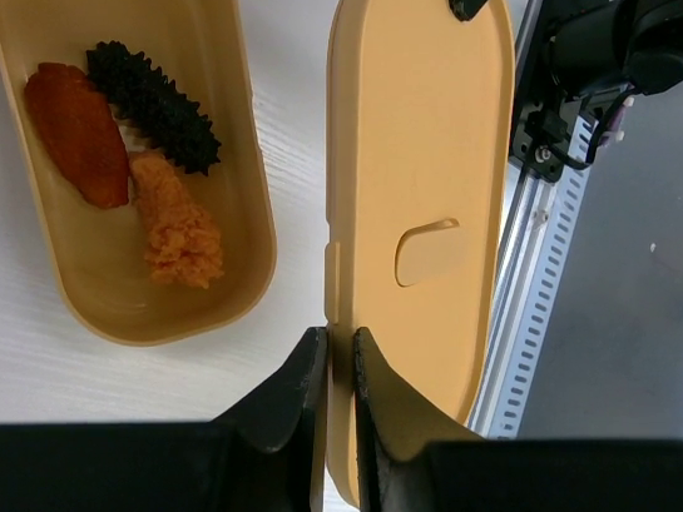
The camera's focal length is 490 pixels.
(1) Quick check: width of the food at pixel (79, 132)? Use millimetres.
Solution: It measures about 31 millimetres.
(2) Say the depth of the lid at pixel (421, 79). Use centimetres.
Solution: I'd estimate 15.1 centimetres.
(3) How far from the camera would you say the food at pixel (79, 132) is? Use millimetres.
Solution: 218 millimetres or so.
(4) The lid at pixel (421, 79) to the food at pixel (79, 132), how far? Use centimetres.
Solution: That's roughly 15.6 centimetres.
